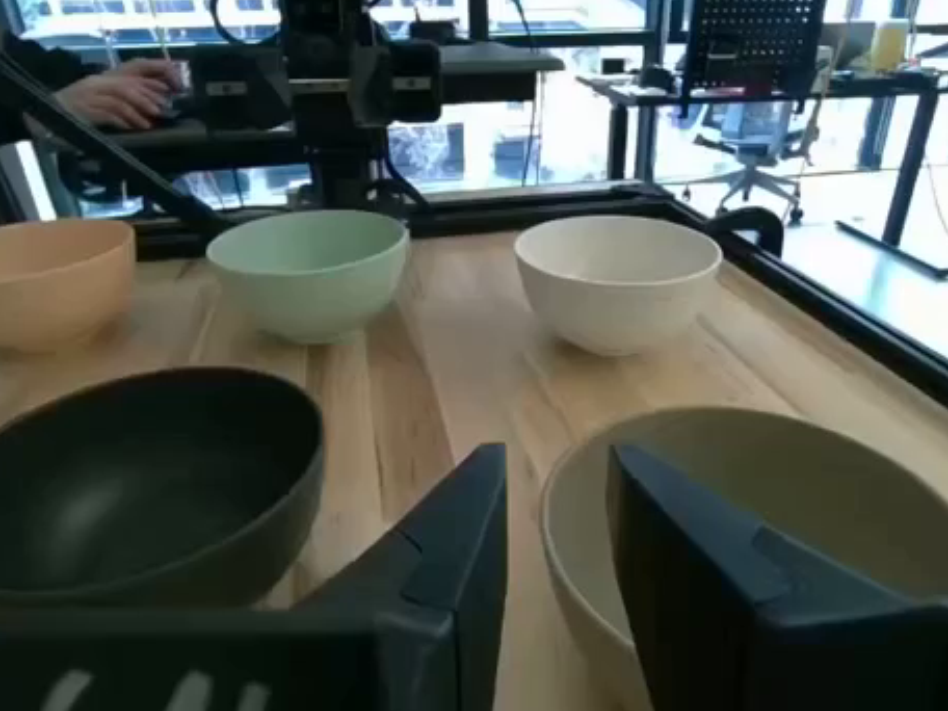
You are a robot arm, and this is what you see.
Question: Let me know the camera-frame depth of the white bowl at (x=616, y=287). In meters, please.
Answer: About 0.438 meters

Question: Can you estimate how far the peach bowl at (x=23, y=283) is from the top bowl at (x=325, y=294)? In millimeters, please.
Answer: About 204 millimeters

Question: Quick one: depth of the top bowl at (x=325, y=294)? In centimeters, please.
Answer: About 47.3 centimeters

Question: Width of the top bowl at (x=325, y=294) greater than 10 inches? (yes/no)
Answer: No

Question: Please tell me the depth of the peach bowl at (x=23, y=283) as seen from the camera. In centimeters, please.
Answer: About 45.8 centimeters

